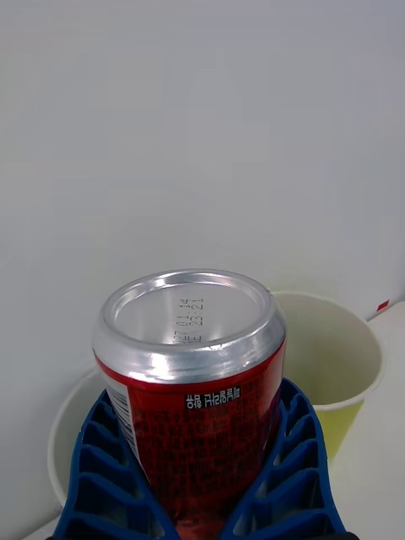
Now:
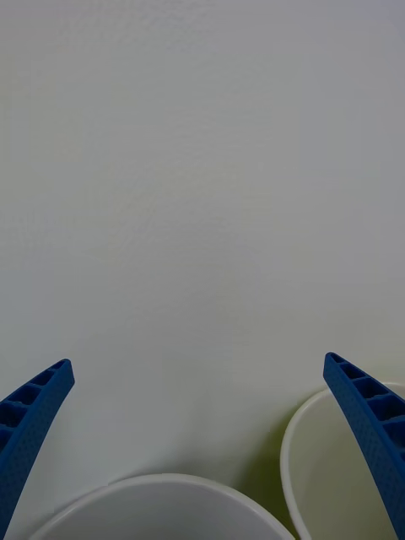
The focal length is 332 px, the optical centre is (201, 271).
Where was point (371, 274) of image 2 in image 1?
[271, 223]
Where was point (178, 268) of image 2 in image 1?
[148, 228]
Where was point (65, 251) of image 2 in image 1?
[87, 223]
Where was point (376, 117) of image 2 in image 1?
[264, 127]
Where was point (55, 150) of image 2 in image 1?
[79, 172]
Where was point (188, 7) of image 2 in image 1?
[143, 86]
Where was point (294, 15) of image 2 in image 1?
[205, 78]
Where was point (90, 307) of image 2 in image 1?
[102, 253]
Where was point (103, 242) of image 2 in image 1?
[106, 217]
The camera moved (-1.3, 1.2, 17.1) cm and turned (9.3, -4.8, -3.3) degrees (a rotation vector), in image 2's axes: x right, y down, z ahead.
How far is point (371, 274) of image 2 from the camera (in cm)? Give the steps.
Match in image 1: (271, 223)
Lens distortion: small
Corrected for the turn = (271, 223) rotated by (-9.3, 4.8, 3.3) degrees = (301, 282)
Parallax in x = 301 − 371 = -70 px
Pixels from centre = 301 − 201 = 100 px
Depth = (focal length × move right − pixels from centre × move ahead) ÷ parallax = (332 × (-1.3) − 100 × 17.1) ÷ (-70) = (-431.6 − 1710) ÷ (-70) = -2141.6 ÷ (-70) = 30.6 cm
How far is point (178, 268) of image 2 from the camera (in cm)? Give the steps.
Match in image 1: (148, 228)
Lens distortion: small
Corrected for the turn = (148, 228) rotated by (-9.3, 4.8, 3.3) degrees = (178, 280)
Parallax in y = 280 − 268 = 12 px
Pixels from centre = 280 − 271 = 9 px
Depth = (focal length × move down − pixels from centre × move ahead) ÷ parallax = (332 × 1.2 − 9 × 17.1) ÷ 12 = (398.4 − 153.9) ÷ 12 = 244.5 ÷ 12 = 20.4 cm
